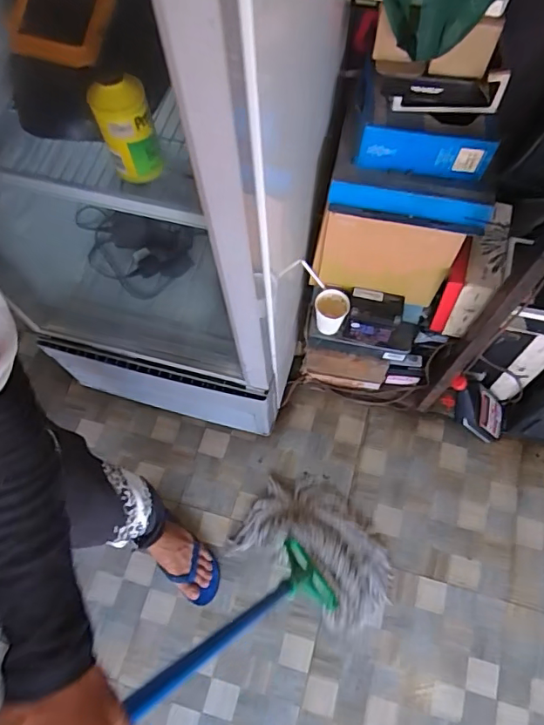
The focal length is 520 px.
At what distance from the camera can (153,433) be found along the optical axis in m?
1.328

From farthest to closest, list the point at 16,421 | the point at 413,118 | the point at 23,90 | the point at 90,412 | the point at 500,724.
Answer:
the point at 90,412 > the point at 500,724 > the point at 413,118 > the point at 23,90 > the point at 16,421

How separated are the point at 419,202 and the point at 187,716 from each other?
3.686 ft

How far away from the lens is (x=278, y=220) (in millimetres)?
947

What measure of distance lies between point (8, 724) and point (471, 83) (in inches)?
34.49

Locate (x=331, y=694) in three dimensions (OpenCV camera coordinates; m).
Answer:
(0.128, 0.710, 1.106)

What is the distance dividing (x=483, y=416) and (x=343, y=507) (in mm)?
396

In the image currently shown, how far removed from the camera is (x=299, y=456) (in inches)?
51.20

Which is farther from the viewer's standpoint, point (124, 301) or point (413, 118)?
point (124, 301)

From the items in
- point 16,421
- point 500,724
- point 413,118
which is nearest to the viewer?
point 16,421

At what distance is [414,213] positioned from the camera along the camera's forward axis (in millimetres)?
875

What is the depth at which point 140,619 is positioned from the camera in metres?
1.186

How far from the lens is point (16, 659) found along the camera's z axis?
396mm

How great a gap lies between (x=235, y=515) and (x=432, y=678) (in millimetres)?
548

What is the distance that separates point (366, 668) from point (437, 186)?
0.993m

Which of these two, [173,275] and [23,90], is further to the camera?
[173,275]

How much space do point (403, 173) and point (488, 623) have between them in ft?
3.199

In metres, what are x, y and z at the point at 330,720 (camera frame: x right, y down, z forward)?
(0.124, 0.755, 1.090)

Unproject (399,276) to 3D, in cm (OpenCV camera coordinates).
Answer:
(25.0, -16.8, 101.3)

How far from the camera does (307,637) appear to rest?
1.149 metres

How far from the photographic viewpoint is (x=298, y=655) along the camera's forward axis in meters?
1.136

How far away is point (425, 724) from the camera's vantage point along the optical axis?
1078mm
